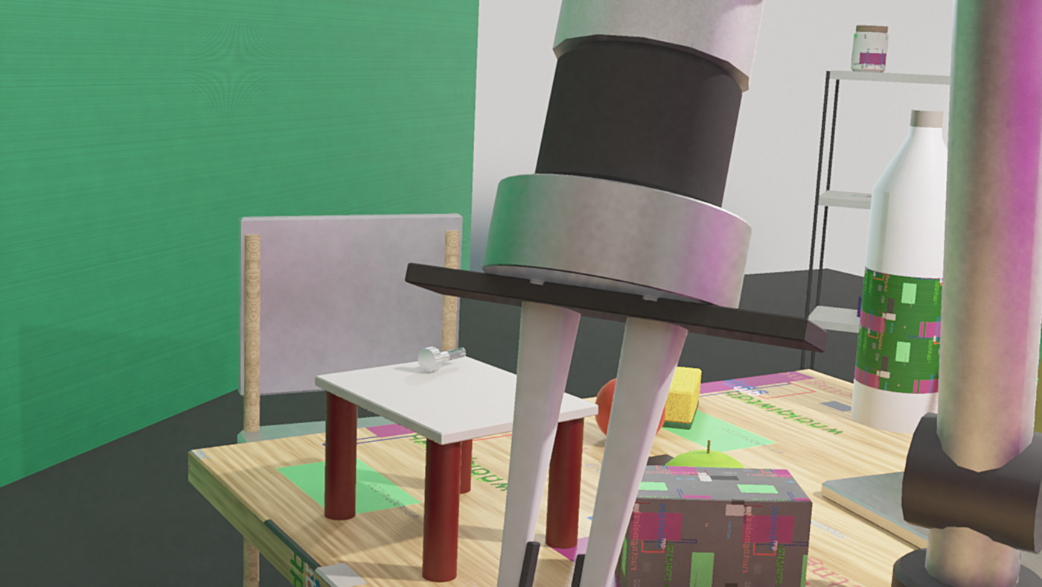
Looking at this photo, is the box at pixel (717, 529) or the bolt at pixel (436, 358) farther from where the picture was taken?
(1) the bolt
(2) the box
1
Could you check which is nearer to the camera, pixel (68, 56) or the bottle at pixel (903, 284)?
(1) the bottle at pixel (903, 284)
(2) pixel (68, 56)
1
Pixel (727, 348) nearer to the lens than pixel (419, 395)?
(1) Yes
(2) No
2
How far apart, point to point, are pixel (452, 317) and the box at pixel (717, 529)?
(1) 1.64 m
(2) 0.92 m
1
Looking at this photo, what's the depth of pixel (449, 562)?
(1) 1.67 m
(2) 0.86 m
2
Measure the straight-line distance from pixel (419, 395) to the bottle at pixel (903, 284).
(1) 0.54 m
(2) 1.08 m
1
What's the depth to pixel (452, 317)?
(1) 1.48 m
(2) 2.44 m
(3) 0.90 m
2
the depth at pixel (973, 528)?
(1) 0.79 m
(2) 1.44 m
1
